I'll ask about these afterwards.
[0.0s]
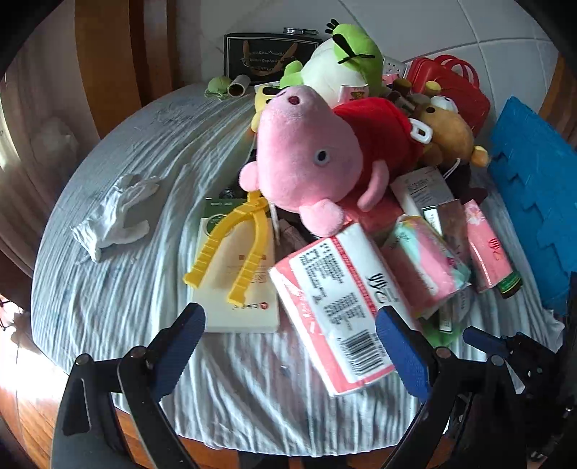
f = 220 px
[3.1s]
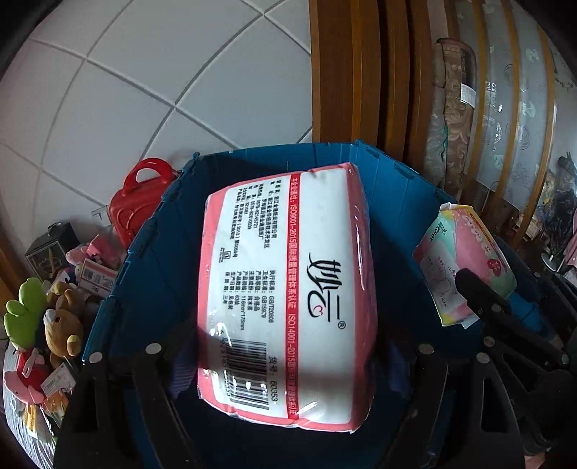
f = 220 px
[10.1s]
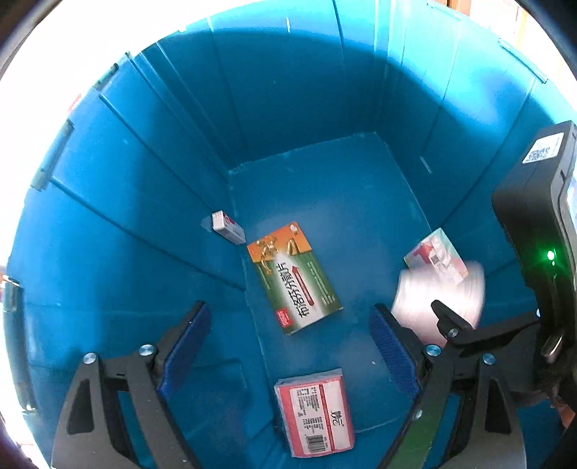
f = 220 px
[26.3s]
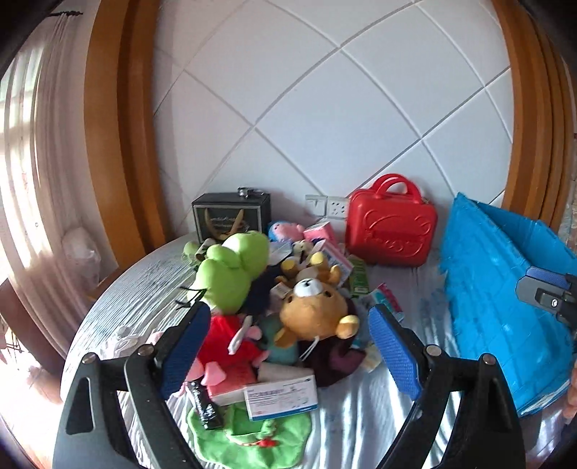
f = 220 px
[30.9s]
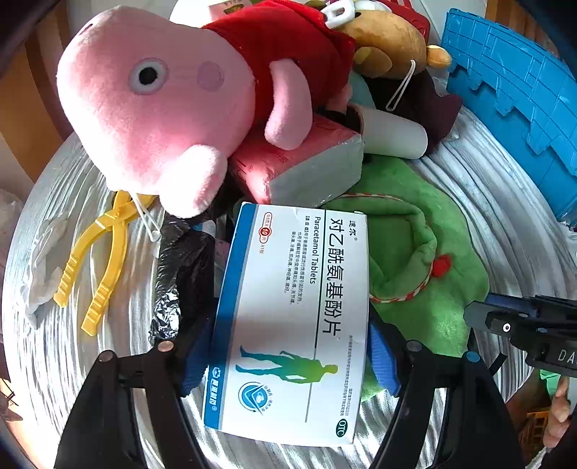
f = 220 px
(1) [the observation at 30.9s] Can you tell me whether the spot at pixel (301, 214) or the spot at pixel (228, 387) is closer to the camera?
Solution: the spot at pixel (228, 387)
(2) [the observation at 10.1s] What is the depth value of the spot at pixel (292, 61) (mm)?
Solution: about 239 mm
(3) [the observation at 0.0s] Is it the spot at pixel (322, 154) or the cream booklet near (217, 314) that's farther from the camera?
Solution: the cream booklet near (217, 314)
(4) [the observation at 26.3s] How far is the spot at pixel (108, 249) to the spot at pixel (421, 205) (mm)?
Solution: about 1605 mm
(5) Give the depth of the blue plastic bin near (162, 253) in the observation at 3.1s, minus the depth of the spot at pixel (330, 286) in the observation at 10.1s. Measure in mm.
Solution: -82 mm
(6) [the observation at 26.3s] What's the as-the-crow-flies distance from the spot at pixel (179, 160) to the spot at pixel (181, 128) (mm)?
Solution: about 135 mm
